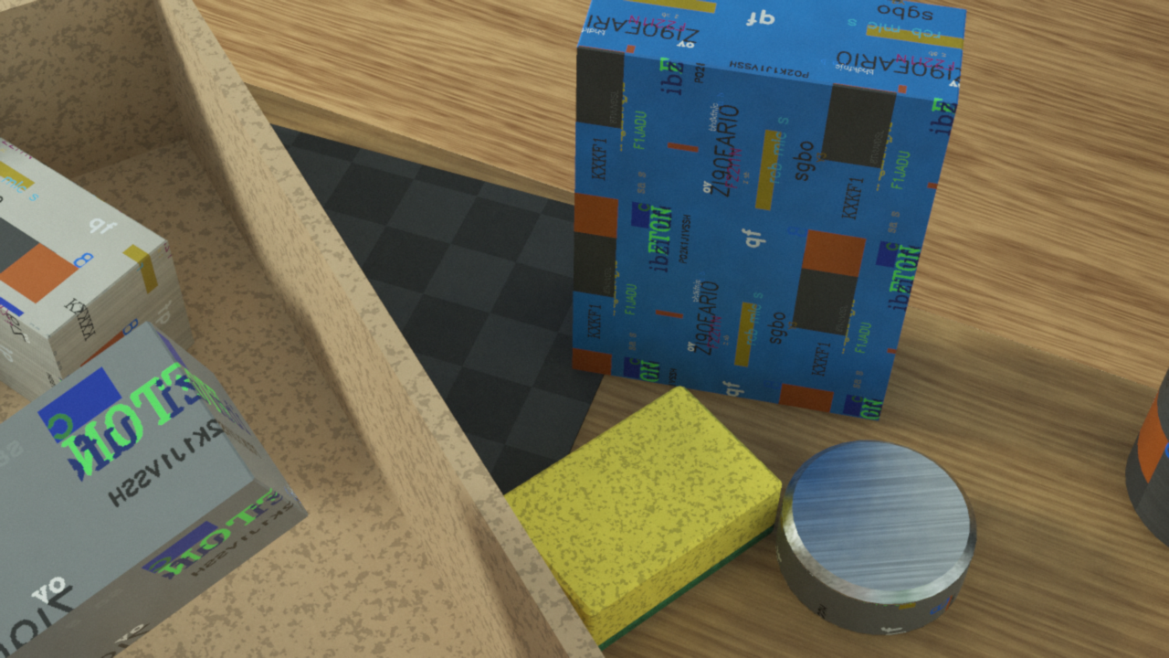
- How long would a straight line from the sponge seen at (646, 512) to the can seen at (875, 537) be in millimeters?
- 99 mm
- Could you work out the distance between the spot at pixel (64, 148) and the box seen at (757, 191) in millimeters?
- 388 mm
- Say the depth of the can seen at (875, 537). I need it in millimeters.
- 727 mm
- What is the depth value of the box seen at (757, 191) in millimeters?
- 706 mm
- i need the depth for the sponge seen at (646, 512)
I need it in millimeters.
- 727 mm
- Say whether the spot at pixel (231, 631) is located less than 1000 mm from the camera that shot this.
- yes
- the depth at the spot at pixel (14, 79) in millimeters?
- 836 mm
